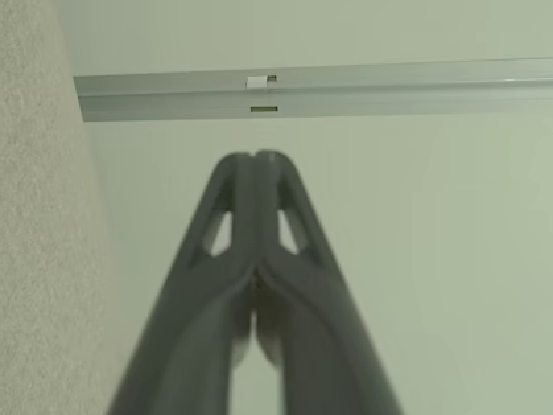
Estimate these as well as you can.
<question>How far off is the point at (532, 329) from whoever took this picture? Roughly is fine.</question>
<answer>102 cm</answer>
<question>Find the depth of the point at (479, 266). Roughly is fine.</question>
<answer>94 cm</answer>
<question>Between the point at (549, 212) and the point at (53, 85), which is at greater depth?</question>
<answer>the point at (549, 212)</answer>
